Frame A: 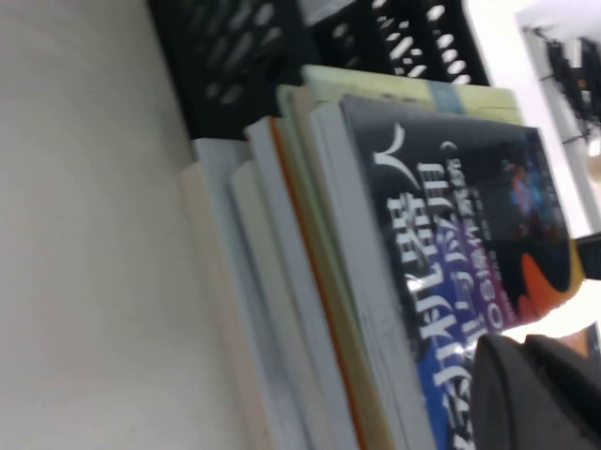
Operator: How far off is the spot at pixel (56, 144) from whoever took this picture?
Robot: Around 11.5 inches.
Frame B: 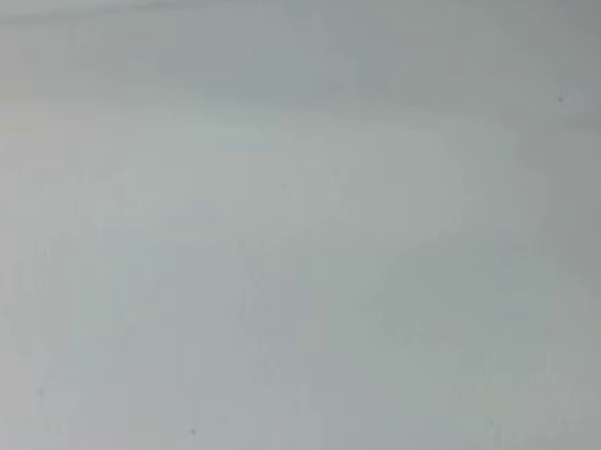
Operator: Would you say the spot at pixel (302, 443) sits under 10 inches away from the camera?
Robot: no
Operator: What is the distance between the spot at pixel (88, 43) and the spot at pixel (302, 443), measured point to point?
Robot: 14.6 inches or so.
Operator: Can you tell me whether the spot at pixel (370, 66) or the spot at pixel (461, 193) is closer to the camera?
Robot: Should be the spot at pixel (461, 193).
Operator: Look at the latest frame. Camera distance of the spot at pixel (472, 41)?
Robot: I'd say 26.1 inches.
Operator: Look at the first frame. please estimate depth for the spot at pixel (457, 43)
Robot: Its depth is about 17.4 inches.
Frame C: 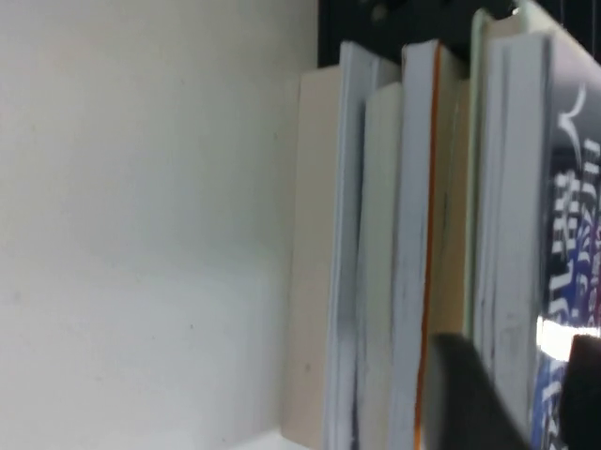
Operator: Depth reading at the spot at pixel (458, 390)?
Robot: Roughly 3.4 inches.
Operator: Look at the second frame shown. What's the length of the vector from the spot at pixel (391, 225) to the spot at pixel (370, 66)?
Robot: It comes to 6.2 inches.
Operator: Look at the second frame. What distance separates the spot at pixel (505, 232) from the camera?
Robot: 19.7 inches or so.
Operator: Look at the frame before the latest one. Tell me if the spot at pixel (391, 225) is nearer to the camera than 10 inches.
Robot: no
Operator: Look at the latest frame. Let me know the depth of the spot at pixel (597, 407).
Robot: About 4.1 inches.
